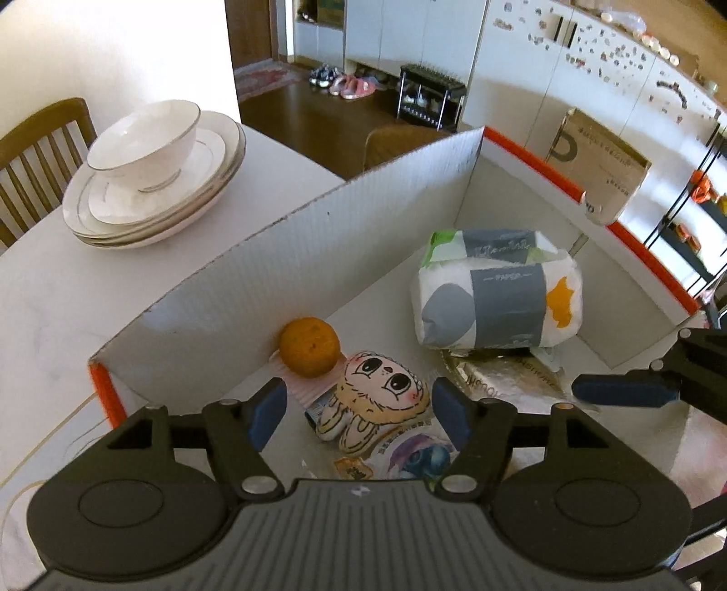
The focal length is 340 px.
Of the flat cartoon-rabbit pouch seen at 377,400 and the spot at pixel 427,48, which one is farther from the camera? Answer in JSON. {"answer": "spot at pixel 427,48"}
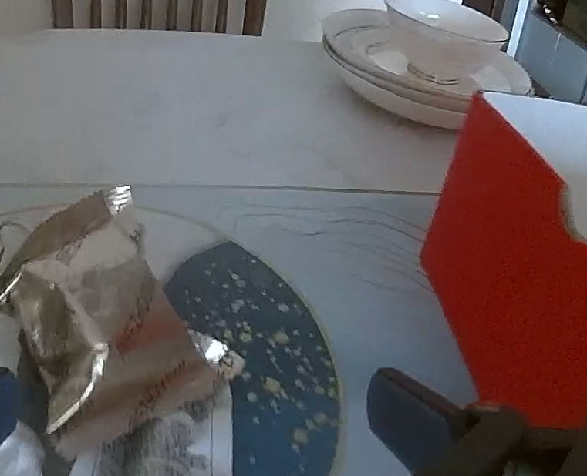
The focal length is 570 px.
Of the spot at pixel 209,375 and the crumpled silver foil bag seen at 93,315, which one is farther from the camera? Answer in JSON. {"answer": "spot at pixel 209,375"}
